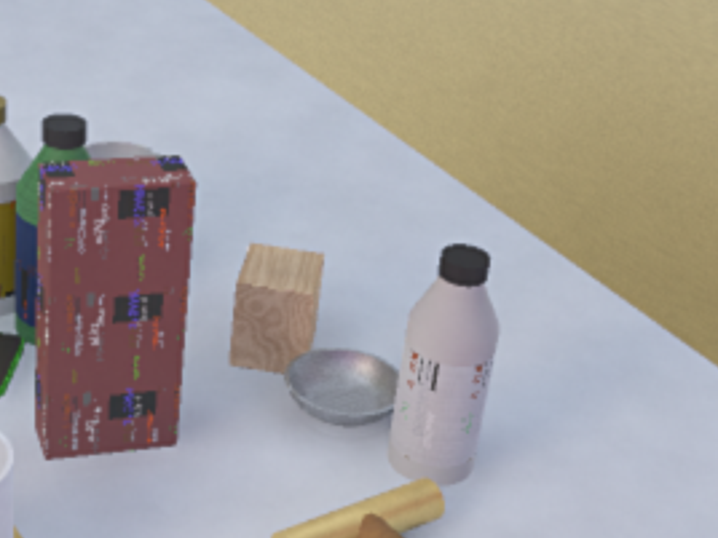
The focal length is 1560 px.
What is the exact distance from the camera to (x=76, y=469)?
3.132 ft

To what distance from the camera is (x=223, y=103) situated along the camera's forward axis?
1480 mm

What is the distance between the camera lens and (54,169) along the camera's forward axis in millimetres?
890

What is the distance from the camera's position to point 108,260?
0.90m

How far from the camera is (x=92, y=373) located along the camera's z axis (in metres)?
0.94

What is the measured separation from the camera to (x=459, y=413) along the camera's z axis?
3.159ft

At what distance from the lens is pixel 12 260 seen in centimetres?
108.3
